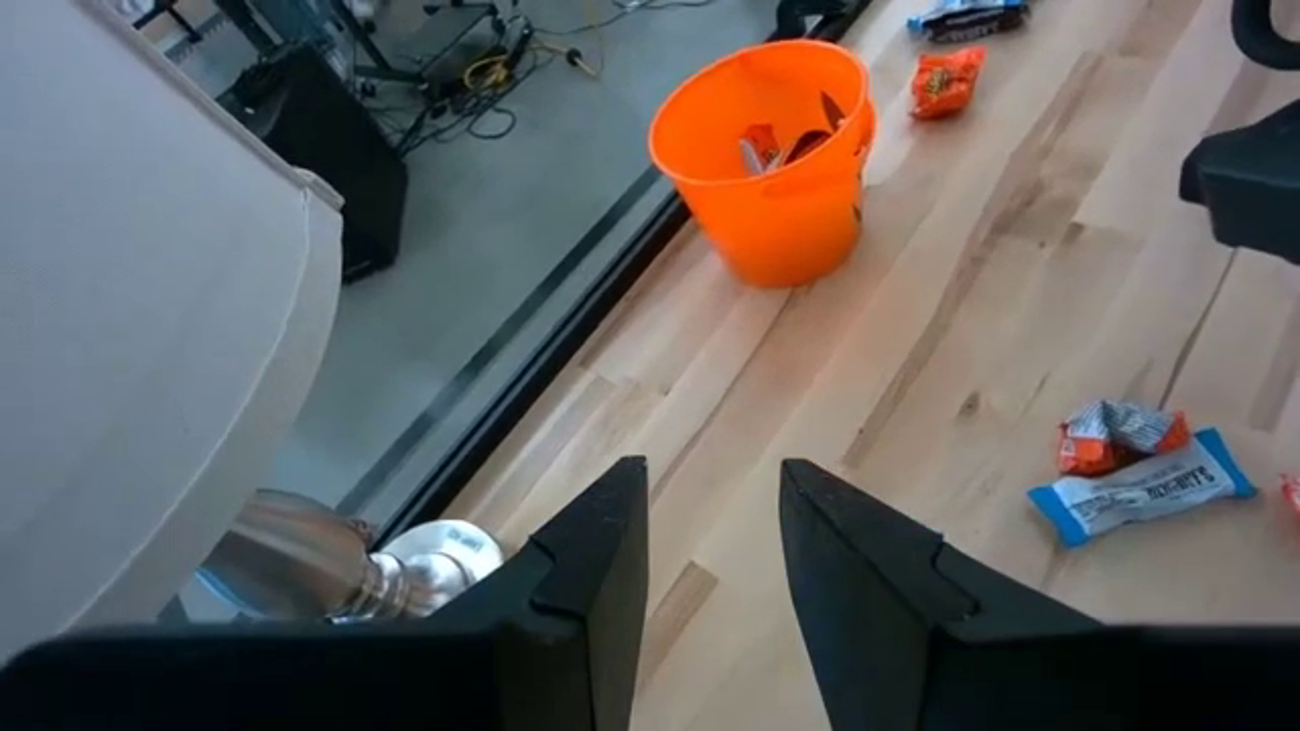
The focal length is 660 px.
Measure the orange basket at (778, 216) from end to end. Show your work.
Actual size ≈ 16.5 cm
Edges: (721, 61), (853, 246)
Size in the image = sqrt((853 - 721)^2 + (246 - 61)^2) = 227 px
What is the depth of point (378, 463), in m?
1.82
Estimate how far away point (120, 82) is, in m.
0.18
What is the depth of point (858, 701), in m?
0.08
